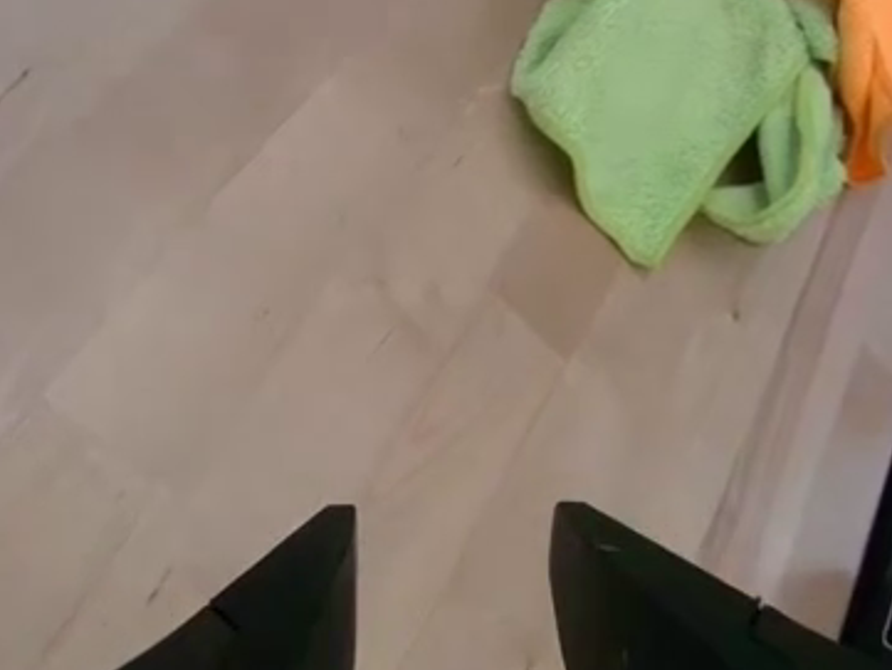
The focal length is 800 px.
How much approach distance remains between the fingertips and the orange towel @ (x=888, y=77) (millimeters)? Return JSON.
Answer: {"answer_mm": 319}
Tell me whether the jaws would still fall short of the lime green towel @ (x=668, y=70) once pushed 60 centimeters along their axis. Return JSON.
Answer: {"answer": false}
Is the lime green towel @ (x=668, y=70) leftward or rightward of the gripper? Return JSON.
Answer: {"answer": "right"}
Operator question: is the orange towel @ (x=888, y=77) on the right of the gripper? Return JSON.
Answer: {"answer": true}
